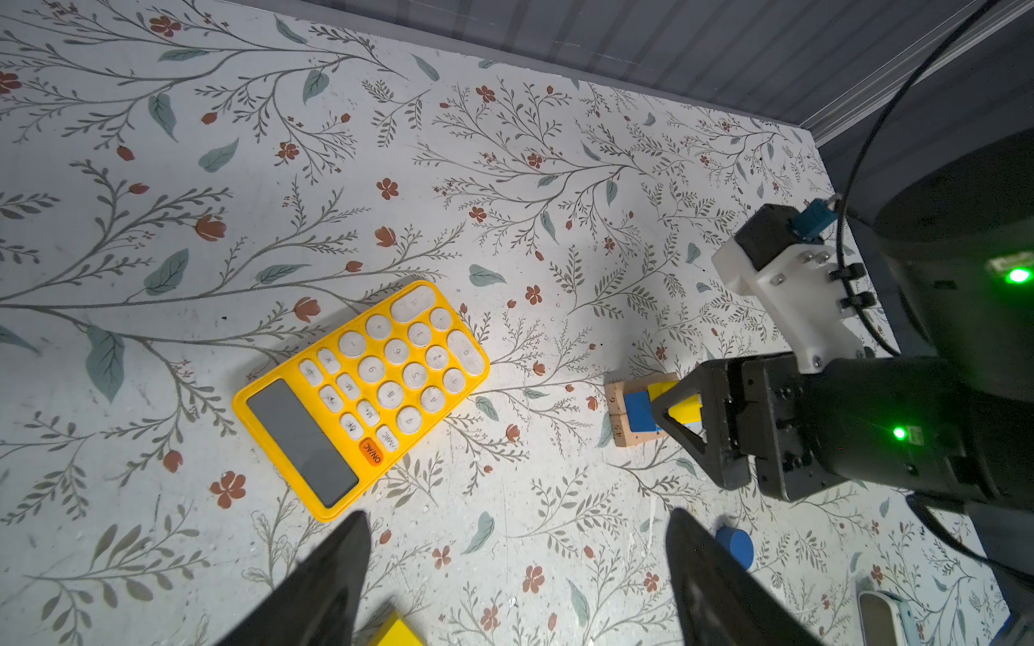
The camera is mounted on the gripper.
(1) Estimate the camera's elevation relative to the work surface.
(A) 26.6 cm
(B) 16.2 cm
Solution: (A)
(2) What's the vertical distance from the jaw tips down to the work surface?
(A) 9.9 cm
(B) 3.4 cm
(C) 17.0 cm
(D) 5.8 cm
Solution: (C)
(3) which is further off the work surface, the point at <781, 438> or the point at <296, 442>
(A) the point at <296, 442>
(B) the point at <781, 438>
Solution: (B)
